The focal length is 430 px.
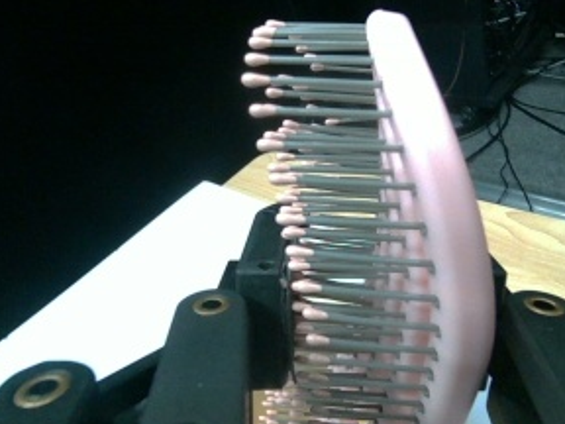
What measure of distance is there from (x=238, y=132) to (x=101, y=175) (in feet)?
1.42

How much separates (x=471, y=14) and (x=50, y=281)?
1373 millimetres

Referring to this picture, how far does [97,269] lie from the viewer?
0.44m

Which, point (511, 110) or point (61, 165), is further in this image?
point (511, 110)

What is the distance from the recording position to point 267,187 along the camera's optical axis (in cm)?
48.4

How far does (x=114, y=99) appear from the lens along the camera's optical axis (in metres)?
1.07

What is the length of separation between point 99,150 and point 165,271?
79.4 centimetres

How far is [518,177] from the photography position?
3.882 feet

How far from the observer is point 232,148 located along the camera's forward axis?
135.8 centimetres

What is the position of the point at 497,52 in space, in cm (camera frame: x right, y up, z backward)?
(72.3, 53.9, -138.9)

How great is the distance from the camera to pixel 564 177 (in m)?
1.12

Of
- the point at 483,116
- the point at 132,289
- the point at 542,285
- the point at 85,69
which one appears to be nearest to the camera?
the point at 542,285

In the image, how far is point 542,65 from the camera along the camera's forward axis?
1562 millimetres

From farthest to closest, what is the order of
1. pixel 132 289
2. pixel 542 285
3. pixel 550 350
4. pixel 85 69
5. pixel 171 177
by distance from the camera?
pixel 171 177 → pixel 85 69 → pixel 132 289 → pixel 542 285 → pixel 550 350

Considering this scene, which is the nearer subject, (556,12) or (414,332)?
(414,332)

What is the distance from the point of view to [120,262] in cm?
43.6

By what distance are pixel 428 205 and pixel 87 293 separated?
41.6 centimetres

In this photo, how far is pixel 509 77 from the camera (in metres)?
1.42

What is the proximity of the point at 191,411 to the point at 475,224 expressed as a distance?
0.05 m

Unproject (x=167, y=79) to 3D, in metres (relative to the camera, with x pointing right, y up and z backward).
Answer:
(-0.301, 0.351, -1.150)

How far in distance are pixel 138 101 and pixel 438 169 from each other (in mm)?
1157

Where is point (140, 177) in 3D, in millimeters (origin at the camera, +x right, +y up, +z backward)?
(-382, 93, -1180)

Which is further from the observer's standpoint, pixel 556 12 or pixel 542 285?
pixel 556 12
